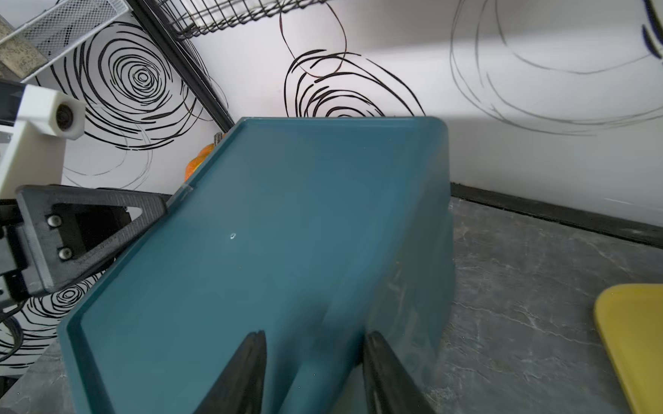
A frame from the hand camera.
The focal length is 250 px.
If I'm looking through this camera, how far away is pixel <403, 284>? A rough figure will do.
5 inches
Under 50 inches from the camera, pixel <107, 104>?
Yep
From the camera, how far is pixel <393, 232>? A rough figure will do.
5 inches
Give the depth of pixel <446, 99> relative to the camera. A rough figure will do.
13 inches
i need the depth for pixel <346, 384>
A rough figure will do.
4 inches
Depth estimate for pixel <67, 262>, please. A rough figure will do.
6 inches
Please tell me the depth of pixel <22, 148> as seen from the camera. A rough figure will do.
6 inches
